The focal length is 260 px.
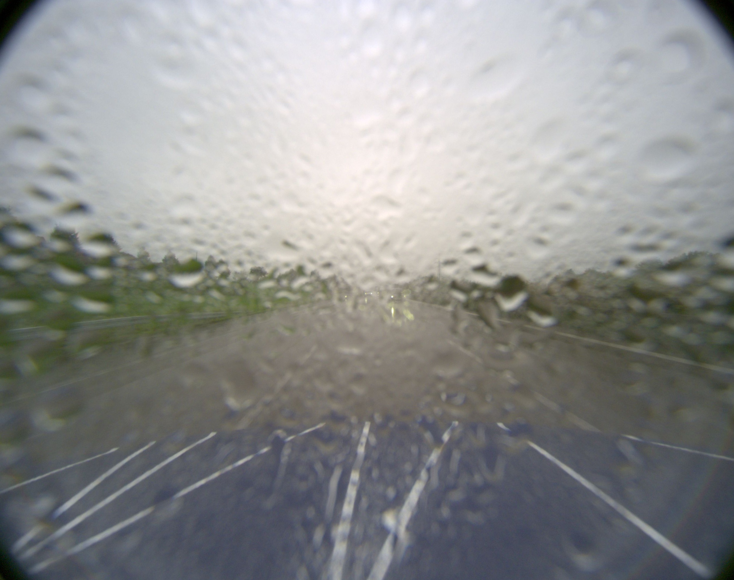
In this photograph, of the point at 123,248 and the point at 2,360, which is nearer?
the point at 2,360

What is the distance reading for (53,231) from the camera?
2982 cm

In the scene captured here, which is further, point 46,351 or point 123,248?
point 123,248

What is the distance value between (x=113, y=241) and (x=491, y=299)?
4836 cm

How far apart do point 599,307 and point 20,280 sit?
132 feet

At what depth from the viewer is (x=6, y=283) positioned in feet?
68.4

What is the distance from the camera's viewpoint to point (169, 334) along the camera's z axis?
10918 mm

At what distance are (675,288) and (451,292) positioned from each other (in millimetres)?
17890

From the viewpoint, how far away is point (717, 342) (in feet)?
16.9

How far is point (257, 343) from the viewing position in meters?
8.44

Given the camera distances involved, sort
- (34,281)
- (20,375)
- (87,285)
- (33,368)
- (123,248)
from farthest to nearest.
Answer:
(123,248) > (87,285) > (34,281) > (33,368) > (20,375)

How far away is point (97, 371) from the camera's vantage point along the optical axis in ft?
19.0

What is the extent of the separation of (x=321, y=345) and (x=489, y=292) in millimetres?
12085

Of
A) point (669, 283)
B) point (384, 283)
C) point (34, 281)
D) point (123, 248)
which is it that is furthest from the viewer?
point (123, 248)

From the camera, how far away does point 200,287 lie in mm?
48016

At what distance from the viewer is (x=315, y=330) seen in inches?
427

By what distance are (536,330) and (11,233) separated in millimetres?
45942

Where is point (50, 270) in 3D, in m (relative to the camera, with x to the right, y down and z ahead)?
(-32.72, -2.28, 26.52)

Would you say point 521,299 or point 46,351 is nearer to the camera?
point 46,351

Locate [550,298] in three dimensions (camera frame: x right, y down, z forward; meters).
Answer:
(7.52, 0.25, 10.61)

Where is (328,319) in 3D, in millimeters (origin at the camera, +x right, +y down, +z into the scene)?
(-2413, 1561, 15445)

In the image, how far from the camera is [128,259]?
57552mm

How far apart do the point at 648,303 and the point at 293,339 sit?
1044 cm
